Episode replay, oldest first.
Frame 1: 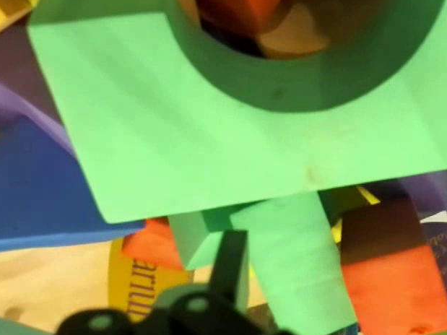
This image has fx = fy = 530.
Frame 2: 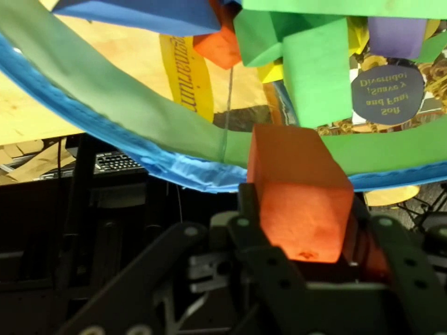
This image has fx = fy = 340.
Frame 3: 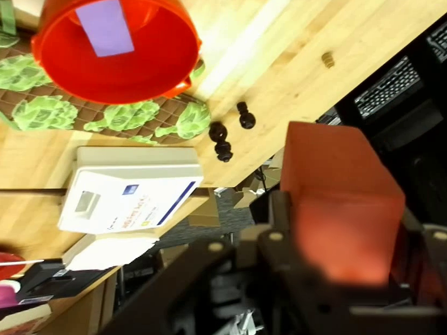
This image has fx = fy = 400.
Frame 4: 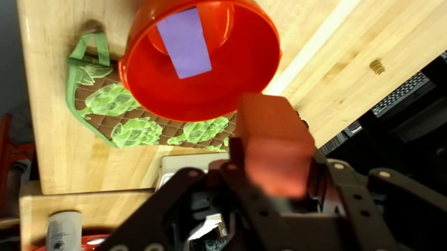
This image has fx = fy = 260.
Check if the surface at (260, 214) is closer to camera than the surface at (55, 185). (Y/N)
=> Y
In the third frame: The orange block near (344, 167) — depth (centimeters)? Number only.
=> 15.9
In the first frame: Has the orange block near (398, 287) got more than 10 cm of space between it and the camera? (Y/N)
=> Y
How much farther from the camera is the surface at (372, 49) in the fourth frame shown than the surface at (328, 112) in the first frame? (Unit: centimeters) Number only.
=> 19.8
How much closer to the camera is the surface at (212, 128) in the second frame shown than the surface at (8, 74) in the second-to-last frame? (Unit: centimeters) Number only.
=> 15.4
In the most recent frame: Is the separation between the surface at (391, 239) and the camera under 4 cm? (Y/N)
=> N
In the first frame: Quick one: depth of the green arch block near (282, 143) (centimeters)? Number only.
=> 17.7
